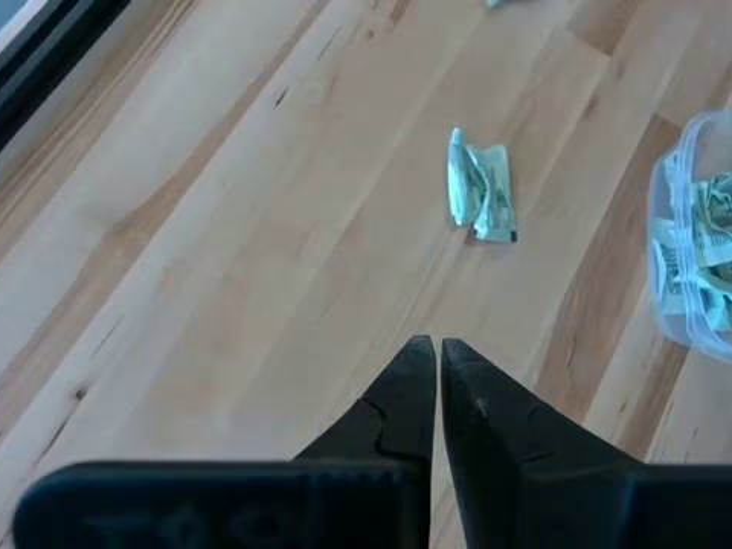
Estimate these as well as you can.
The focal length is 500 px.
between the point at (612, 382) and the point at (119, 470) which is further from camera

the point at (612, 382)

Work out how far the point at (626, 331) is from the camera's viewpoint.

11.7in

What's the distance to the point at (575, 273) from the camera position?

11.9in

Work out how far the point at (575, 273) is from the point at (705, 232).

3.2in

Check whether the distance from the camera to the point at (705, 232) is below 4.9in. (Y/N)

N

Give me the depth of the point at (682, 339).

11.7in

